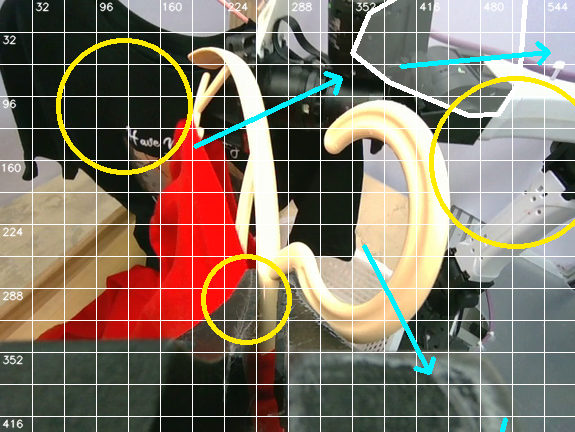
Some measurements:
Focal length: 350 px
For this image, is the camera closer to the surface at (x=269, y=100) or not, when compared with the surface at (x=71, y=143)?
Yep.
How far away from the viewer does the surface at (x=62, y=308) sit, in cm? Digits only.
55.5
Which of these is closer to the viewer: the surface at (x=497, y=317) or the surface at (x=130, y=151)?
surface at (x=130, y=151)
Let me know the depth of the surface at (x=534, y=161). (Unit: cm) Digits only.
71.2
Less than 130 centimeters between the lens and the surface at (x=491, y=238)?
Yep.
